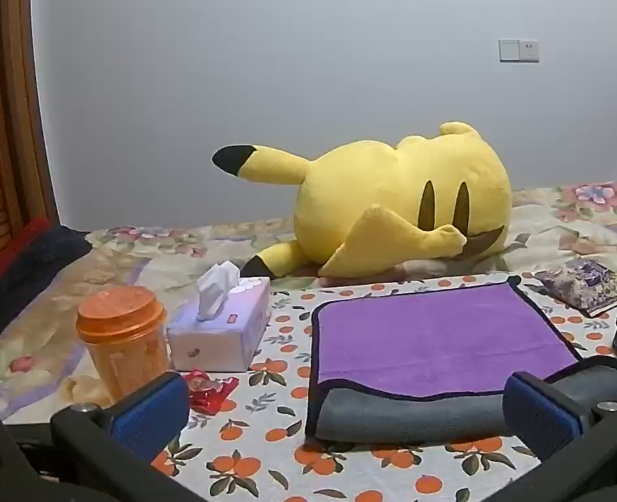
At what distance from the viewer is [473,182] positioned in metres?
0.790

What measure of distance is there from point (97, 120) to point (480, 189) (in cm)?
167.1

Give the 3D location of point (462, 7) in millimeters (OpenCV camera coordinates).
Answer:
(588, -966, 1683)

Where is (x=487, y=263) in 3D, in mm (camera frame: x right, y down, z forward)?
(323, 22, 843)

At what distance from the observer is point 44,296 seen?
2.513 ft

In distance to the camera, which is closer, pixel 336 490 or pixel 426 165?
pixel 336 490

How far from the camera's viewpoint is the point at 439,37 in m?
1.728

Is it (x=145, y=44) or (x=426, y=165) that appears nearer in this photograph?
(x=426, y=165)

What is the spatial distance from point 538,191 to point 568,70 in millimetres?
965

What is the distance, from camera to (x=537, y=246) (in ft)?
2.875

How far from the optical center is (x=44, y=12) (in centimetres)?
172.3

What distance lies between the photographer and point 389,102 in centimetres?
182.0

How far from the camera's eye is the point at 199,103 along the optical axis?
184.6cm

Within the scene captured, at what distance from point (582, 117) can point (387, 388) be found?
183.4 centimetres

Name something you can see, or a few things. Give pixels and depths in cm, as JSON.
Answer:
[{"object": "red wrapper", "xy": [208, 390], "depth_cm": 49.0}, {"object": "orange-patterned cloth", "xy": [279, 439], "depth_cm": 42.1}, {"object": "towel", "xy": [429, 340], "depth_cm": 56.1}, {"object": "purple packet", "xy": [584, 284], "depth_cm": 59.2}, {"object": "orange bottle", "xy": [124, 340], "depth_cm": 38.3}, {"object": "tissue box", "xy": [221, 327], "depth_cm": 53.4}]

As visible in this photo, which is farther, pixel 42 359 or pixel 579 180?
pixel 579 180

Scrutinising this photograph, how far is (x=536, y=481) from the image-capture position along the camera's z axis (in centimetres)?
6.5

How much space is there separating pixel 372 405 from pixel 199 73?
66.89 inches
